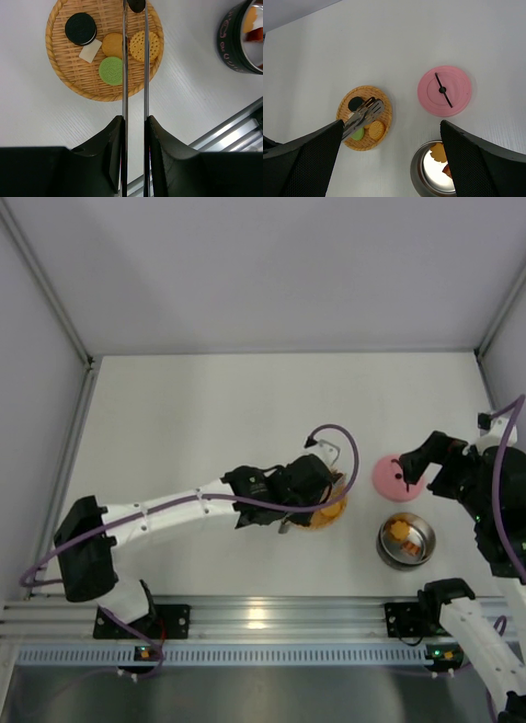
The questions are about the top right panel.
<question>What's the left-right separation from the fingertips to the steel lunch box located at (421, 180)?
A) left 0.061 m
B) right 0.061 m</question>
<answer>B</answer>
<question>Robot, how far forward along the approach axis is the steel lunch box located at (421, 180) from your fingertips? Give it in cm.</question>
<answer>0.6 cm.</answer>
